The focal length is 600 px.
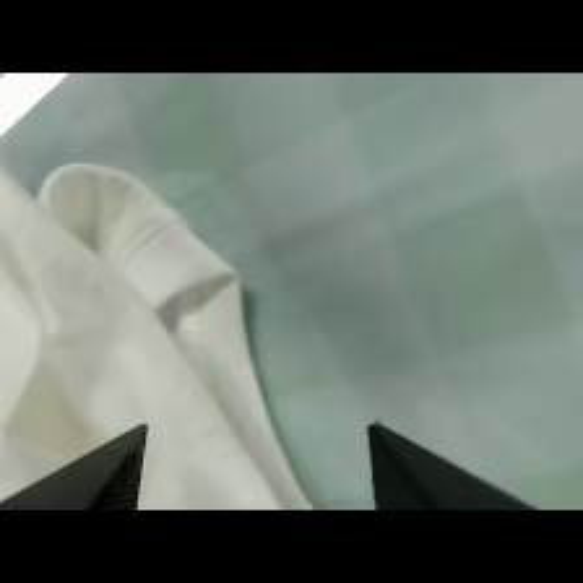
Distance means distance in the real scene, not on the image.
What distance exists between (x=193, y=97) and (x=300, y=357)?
0.103 metres

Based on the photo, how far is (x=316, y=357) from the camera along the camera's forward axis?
211 mm

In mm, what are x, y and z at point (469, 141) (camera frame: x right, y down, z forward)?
(64, -54, 175)

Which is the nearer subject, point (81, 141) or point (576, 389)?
point (576, 389)

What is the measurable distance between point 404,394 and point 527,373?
3.7cm

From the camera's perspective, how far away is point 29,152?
266 millimetres

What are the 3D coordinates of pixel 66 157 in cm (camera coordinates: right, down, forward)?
(-8.0, -7.2, 25.6)

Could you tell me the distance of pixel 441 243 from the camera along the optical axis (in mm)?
183

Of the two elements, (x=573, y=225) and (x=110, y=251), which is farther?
(x=110, y=251)

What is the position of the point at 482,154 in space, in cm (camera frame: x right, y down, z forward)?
(6.7, -4.9, 17.4)

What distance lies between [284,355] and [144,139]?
101 mm

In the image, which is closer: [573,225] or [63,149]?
[573,225]

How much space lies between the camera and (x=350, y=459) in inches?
8.14

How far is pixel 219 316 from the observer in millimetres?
230

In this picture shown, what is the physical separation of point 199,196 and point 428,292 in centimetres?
9.3

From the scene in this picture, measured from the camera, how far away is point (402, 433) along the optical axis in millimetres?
198

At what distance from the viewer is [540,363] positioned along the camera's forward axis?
171 mm

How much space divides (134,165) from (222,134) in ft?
0.141

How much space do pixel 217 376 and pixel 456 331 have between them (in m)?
0.091

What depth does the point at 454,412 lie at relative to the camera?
0.186 metres

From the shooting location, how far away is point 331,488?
0.212 meters
